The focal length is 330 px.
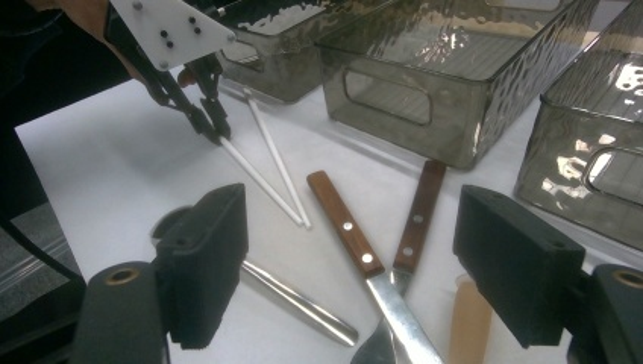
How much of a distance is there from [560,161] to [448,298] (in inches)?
3.99

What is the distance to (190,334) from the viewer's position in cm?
6.8

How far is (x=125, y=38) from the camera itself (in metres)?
0.247

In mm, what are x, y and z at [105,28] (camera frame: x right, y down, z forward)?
(-159, -113, 241)

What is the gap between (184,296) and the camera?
0.215 feet

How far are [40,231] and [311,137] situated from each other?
4.587 feet

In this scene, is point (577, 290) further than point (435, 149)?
No

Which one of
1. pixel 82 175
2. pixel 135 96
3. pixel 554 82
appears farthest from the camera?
pixel 135 96

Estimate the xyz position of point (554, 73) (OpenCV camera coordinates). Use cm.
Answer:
(22.5, -10.5, 31.5)

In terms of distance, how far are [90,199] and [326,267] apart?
23.5cm

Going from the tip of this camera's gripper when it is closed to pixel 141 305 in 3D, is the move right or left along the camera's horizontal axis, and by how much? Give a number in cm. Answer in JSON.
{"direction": "left", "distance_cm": 3.9}

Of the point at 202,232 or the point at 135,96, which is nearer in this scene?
the point at 202,232

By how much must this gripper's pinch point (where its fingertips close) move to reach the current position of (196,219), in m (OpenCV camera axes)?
(-0.037, 0.002, -0.037)

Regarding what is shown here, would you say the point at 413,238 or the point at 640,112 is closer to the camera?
the point at 413,238

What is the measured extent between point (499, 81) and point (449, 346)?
0.531 ft

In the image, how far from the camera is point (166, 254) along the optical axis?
6.4cm

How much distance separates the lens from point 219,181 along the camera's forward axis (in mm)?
289

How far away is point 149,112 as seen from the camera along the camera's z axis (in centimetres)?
40.3

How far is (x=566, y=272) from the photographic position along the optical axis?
0.067 m

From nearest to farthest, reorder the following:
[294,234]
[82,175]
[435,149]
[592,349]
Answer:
[592,349] < [294,234] < [435,149] < [82,175]

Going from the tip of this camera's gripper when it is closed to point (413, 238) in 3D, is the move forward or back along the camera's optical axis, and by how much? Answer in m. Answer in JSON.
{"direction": "forward", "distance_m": 0.092}

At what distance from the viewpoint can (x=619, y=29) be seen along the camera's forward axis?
25.1 cm

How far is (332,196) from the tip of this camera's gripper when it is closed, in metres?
0.125

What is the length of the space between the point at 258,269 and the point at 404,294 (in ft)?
0.304

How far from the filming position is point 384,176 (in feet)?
0.859

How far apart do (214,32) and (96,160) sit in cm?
20.7

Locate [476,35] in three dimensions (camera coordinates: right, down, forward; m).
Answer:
(0.199, -0.186, 0.417)
